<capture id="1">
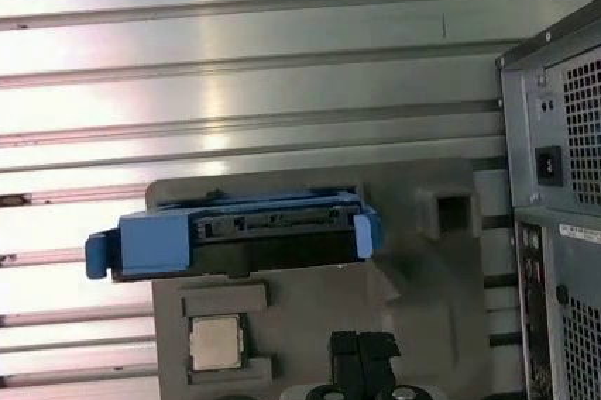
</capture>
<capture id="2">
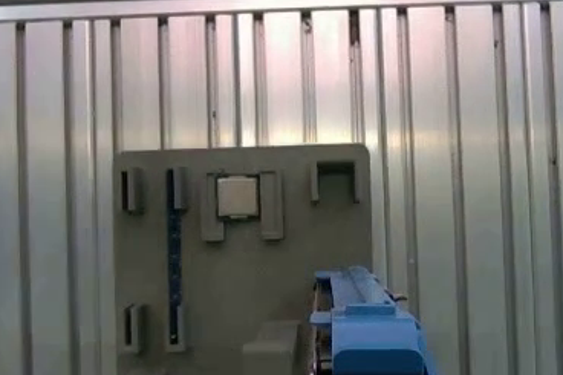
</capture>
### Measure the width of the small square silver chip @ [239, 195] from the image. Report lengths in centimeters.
about 3.3cm

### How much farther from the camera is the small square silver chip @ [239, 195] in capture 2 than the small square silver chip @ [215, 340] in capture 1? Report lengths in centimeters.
12.9cm

